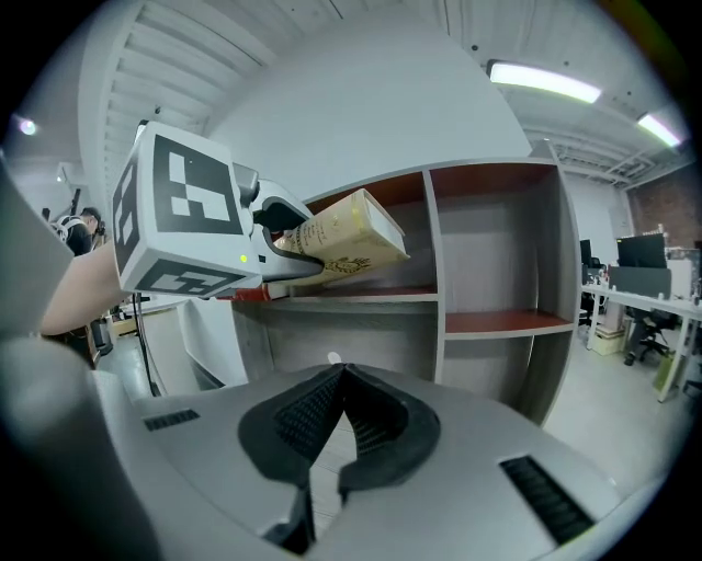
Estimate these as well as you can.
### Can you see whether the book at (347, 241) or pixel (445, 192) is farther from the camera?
pixel (445, 192)

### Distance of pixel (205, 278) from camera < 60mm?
no

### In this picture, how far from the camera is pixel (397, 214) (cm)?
37.6cm

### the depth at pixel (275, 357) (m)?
0.613m

